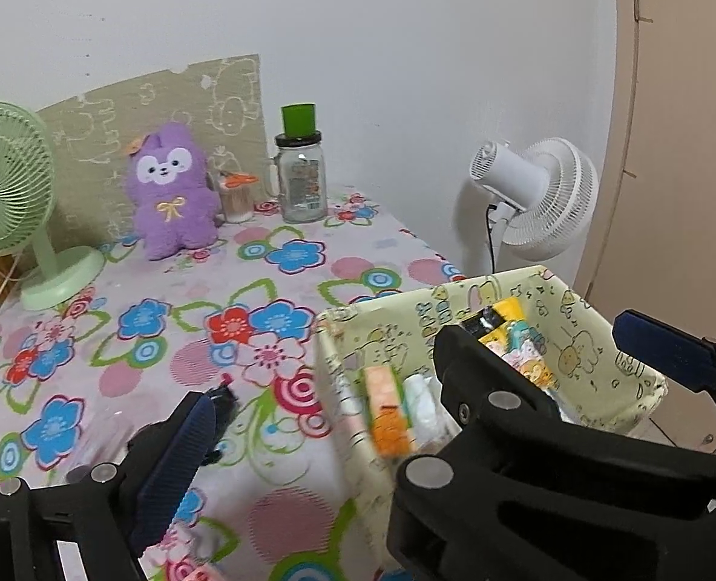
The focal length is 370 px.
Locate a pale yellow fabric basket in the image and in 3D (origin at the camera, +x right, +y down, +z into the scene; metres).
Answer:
(598, 332), at (0.173, 0.030, 0.227)

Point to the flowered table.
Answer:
(223, 296)

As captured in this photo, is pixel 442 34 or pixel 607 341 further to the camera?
pixel 442 34

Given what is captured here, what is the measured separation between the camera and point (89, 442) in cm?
25.1

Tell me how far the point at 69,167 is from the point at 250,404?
1.827ft

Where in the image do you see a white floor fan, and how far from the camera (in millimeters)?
[538,199], 706 millimeters

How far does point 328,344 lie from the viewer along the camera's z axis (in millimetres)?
217

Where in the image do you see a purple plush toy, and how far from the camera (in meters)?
[173, 193], 0.496 meters

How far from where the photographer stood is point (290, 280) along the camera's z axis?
45.7 centimetres

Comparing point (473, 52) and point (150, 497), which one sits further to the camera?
point (473, 52)

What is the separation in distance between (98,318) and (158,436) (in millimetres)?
424

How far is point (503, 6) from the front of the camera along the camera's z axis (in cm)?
62.9

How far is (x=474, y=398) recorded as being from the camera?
8.1 centimetres

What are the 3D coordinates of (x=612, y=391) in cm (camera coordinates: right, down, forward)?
(18.3, 7.1, 21.5)

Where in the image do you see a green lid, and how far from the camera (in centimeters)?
(298, 120), 50.8 centimeters

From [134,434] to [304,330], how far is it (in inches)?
7.83

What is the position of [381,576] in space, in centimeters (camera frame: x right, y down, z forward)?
(1.6, 17.8, 18.2)

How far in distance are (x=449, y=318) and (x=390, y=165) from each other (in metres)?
0.563

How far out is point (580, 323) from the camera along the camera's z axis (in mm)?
244

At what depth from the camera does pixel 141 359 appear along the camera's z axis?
1.121 feet

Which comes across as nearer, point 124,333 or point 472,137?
point 124,333

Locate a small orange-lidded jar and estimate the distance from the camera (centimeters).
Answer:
(238, 199), 58.6 centimeters

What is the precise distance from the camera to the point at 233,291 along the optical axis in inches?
17.36
